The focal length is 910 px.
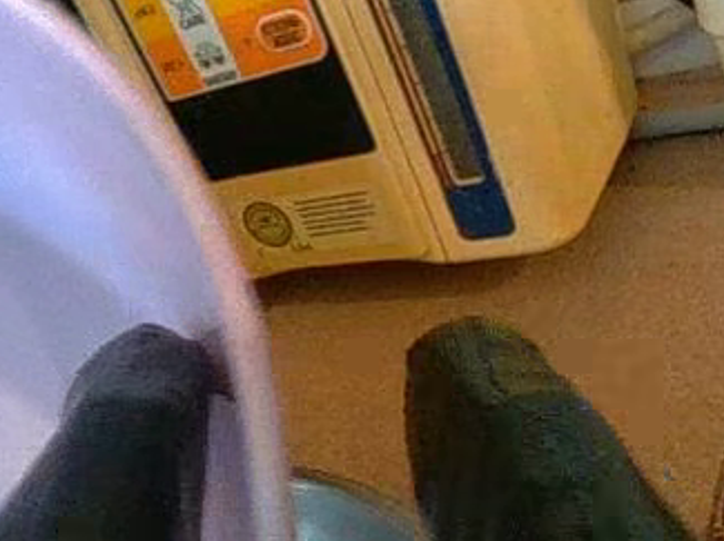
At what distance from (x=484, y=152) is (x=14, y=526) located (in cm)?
21.9

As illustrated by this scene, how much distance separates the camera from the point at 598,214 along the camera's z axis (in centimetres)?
32.3

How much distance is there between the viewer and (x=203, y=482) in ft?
0.243

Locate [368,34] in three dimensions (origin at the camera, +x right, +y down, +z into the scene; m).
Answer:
(0.001, -0.067, 0.255)

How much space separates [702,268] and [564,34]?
81mm

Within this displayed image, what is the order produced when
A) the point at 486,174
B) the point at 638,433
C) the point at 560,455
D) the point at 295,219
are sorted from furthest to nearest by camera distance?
the point at 295,219 > the point at 486,174 > the point at 638,433 > the point at 560,455

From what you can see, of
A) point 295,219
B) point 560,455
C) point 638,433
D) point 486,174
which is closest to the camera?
point 560,455

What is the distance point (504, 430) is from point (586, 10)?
244mm

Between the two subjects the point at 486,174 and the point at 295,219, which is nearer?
the point at 486,174

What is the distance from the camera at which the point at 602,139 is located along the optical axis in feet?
0.965

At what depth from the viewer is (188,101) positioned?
29.3cm

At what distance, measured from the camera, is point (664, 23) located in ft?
1.227

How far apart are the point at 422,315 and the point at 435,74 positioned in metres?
0.088

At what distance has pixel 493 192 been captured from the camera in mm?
271

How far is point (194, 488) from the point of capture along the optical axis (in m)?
0.071

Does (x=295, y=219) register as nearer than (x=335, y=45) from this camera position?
No

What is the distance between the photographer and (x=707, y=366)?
24.8 centimetres

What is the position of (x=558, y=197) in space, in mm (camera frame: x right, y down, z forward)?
(57, -22, 275)

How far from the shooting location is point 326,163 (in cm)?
28.6

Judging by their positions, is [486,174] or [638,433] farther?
[486,174]

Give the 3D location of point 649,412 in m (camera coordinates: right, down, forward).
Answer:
(0.074, 0.037, 0.241)

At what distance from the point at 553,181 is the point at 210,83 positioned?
111mm

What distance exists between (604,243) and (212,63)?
5.58 inches
